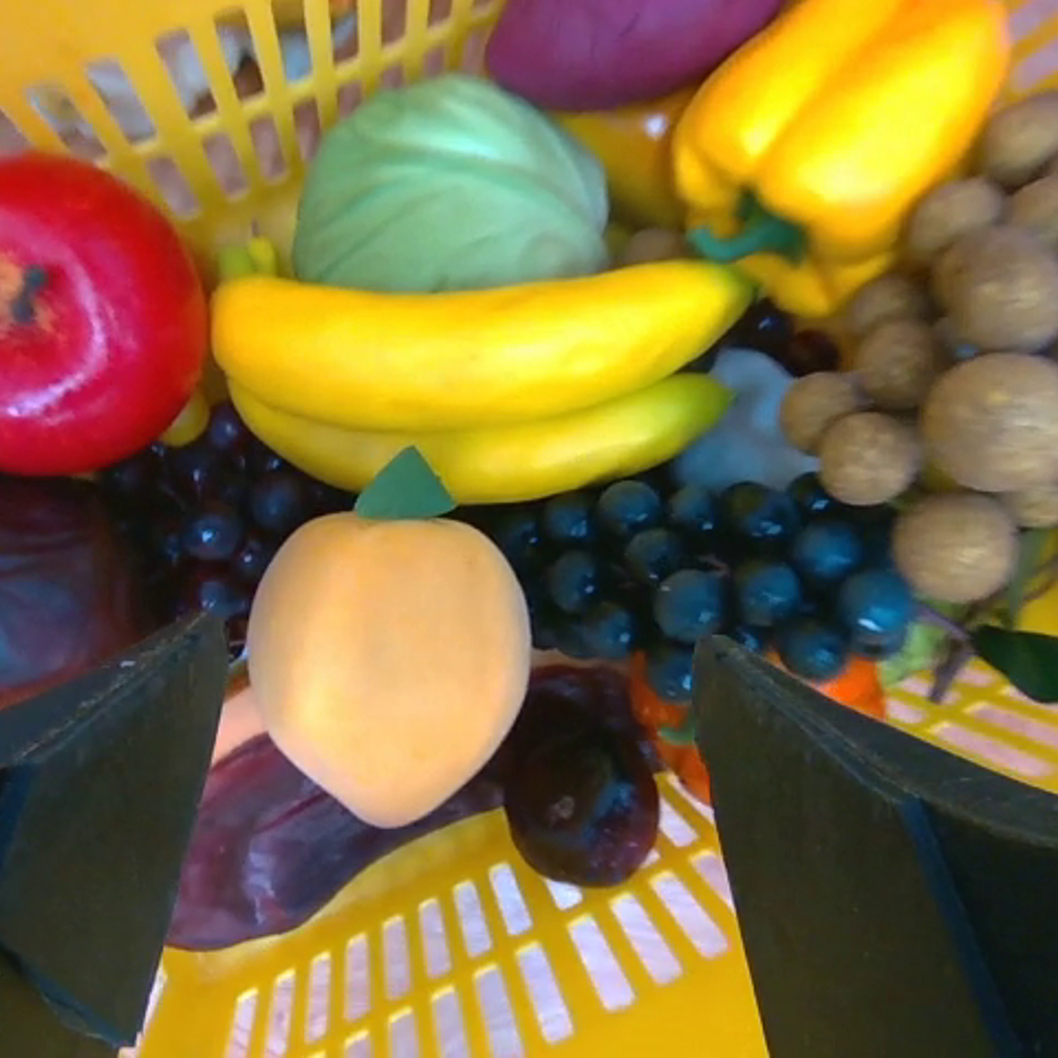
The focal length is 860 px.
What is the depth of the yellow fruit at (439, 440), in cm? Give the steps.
Actual size ≈ 12.7 cm
Edges: (266, 442), (695, 438)
Size in pixels = √((695 - 266)² + (442 - 438)²) = 429 px
Distance from the camera = focal length × actual size / size in pixels = 860 × 12.7 / 429 = 25.5 cm
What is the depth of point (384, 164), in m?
0.24
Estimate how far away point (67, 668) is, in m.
0.21
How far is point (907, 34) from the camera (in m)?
0.21
